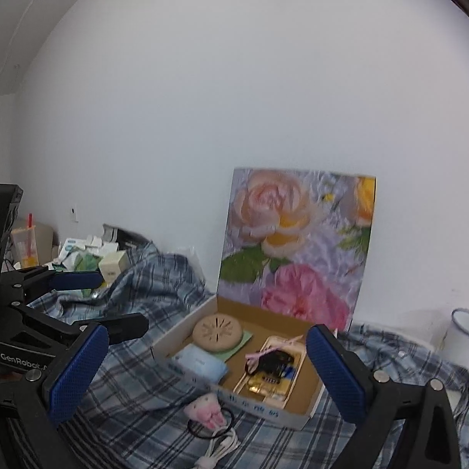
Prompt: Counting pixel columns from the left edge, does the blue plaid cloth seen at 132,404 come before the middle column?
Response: yes

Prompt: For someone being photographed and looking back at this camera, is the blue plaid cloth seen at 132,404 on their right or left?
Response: right

